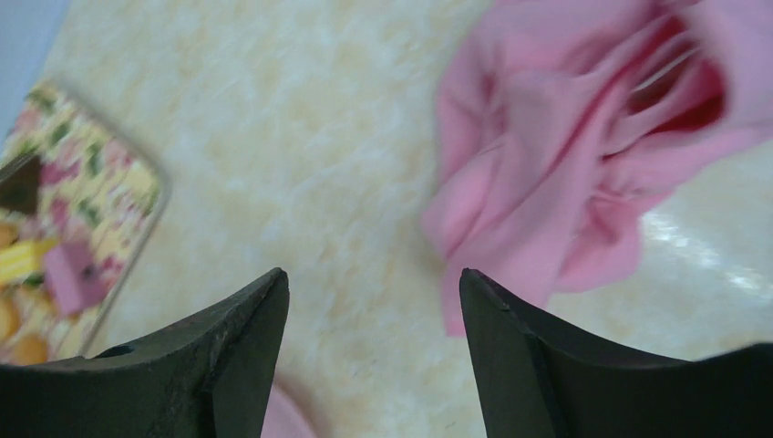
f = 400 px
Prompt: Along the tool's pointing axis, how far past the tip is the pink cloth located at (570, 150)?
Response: Approx. 63 mm

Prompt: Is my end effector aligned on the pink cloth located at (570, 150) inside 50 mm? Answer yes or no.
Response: No

